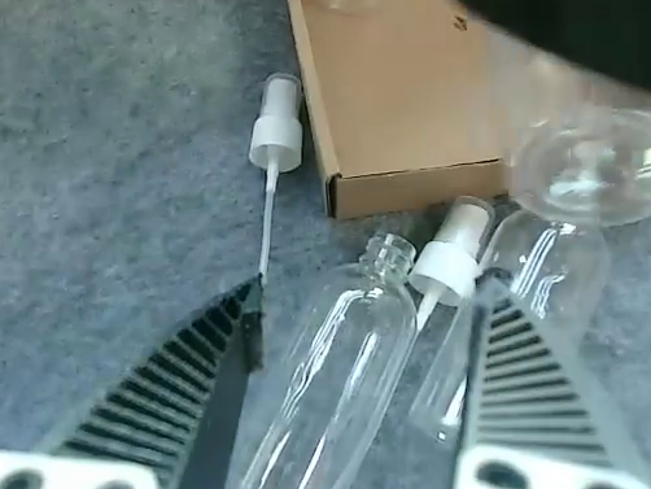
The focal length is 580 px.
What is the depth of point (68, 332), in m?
0.243
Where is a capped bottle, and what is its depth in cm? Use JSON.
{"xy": [534, 267], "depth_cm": 23.7}
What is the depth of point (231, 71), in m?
0.287
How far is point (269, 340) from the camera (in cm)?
23.5
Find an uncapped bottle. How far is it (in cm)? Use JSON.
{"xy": [339, 392], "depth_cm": 22.4}
